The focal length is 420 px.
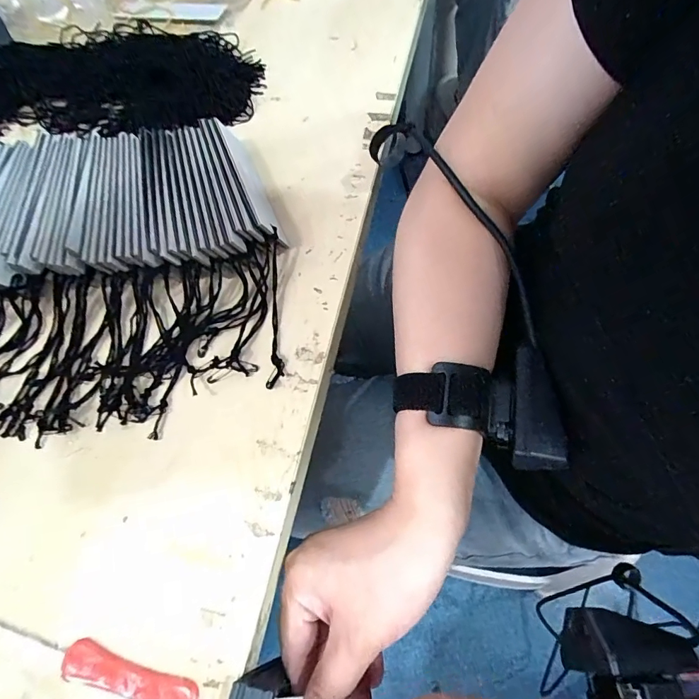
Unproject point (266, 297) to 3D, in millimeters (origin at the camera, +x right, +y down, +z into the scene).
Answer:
(-55, -35, 286)

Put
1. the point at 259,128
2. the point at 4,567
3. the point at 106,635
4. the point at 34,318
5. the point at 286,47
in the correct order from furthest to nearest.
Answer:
the point at 286,47 → the point at 259,128 → the point at 34,318 → the point at 4,567 → the point at 106,635

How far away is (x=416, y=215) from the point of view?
27.1cm

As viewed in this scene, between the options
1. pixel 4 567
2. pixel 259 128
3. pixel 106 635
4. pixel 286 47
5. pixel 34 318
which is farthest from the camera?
pixel 286 47

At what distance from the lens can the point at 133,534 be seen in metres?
0.224

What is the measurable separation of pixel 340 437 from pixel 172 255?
0.221 metres

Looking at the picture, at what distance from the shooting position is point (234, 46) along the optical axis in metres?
0.439

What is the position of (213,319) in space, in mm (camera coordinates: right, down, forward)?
(-87, -20, 281)

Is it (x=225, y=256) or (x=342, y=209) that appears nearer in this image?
(x=225, y=256)

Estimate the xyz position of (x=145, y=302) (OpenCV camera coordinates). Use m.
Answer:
(-0.134, -0.031, 0.287)

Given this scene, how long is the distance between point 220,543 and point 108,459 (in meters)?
0.084

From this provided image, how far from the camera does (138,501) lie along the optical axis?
23.2 centimetres

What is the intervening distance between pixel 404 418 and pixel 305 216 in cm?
17.6

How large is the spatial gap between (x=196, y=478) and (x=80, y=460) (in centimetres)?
7.0

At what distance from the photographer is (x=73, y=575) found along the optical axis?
0.714 feet

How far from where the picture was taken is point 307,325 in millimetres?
276

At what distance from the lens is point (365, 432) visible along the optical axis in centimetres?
40.8

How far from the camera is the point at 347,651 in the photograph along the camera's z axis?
19.4 cm

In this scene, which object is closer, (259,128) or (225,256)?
(225,256)

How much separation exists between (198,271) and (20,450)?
5.77 inches

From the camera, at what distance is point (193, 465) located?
23.8 cm

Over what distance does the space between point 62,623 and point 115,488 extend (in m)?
0.063

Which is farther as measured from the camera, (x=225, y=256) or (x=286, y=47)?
(x=286, y=47)
